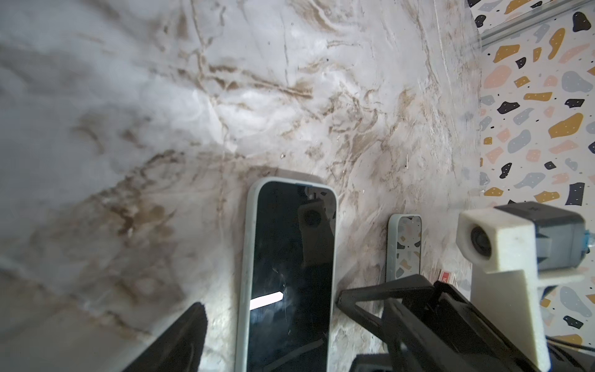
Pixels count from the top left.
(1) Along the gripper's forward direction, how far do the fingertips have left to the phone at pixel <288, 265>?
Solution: About 1.6 in, forward only.
